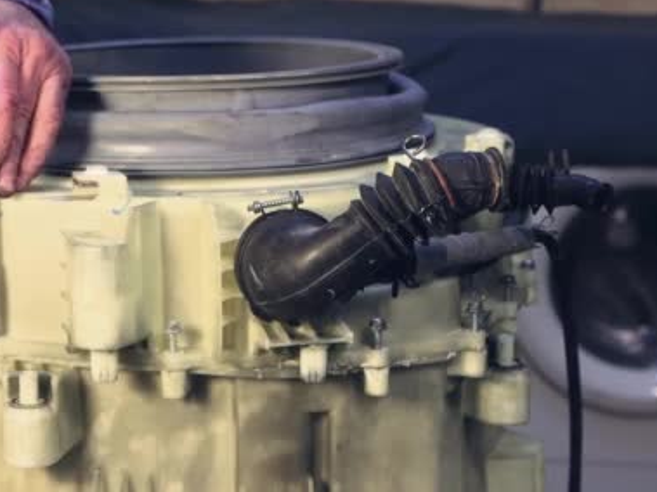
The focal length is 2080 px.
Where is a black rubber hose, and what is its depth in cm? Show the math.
Location: (389, 229)
Opposite edges: (240, 281), (604, 184)
Span in the image = √((604 - 240)² + (281 - 184)²) = 377 px
Real span ≈ 27.8 cm
Depth = focal length · real span / span in the image = 2080 · 27.8 / 377 = 153.4 cm
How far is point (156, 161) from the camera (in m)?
1.661
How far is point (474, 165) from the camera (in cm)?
155.3
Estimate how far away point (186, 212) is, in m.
1.601
